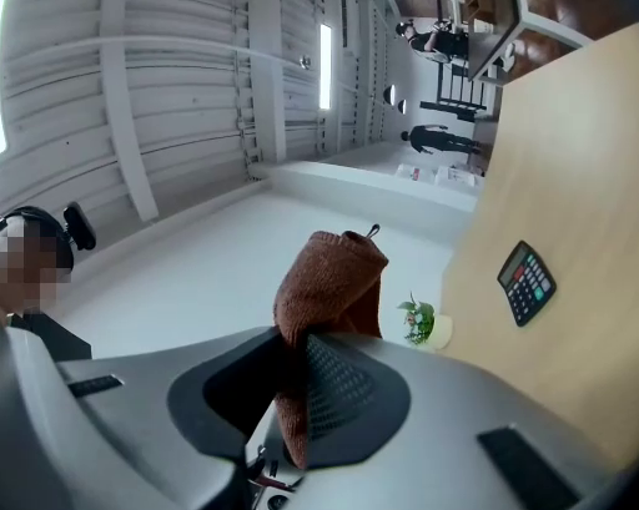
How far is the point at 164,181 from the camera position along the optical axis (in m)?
1.331

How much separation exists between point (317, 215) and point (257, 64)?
194.9 cm

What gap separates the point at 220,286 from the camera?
0.933 m

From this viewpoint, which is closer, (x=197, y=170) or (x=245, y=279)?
(x=245, y=279)

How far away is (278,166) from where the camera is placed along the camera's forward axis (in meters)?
1.974

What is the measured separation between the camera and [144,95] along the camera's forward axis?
2.656 feet

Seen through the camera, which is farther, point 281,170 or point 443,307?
point 281,170

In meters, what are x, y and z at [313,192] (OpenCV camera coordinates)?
(-0.049, -0.615, 1.790)

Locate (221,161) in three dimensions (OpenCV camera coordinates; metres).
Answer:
(-1.105, -1.052, 1.785)

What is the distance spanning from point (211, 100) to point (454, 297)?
2521mm

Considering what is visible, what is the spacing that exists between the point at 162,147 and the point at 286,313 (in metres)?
2.019

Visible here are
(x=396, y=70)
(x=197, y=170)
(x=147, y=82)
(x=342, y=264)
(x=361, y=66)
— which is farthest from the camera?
(x=396, y=70)

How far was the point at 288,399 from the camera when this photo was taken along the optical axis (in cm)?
11.0

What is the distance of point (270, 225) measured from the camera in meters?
1.442

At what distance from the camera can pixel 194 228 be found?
4.371 ft

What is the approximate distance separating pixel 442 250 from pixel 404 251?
12.60 inches

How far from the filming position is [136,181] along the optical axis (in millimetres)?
932
